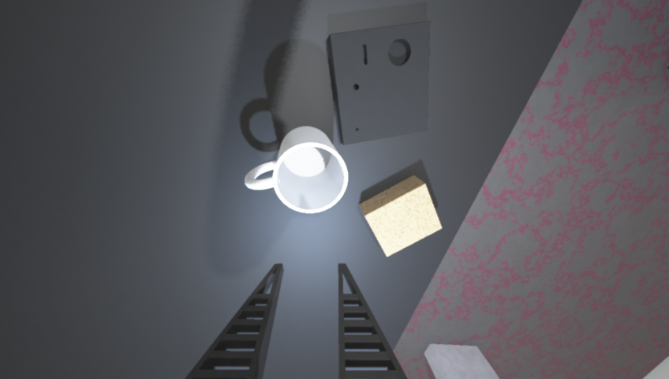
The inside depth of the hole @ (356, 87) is 1.2 centimeters.
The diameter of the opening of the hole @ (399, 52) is 2.7 centimeters.
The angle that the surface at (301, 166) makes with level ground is 0°.
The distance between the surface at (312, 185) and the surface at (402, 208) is 13.5 centimeters.
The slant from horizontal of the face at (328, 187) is 90°.
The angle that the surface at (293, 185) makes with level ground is 90°.
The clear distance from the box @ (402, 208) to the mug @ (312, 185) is 7.7 centimeters.
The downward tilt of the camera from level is 65°.
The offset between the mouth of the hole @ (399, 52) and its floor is 1.1 centimeters.
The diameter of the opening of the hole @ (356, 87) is 0.7 centimeters.
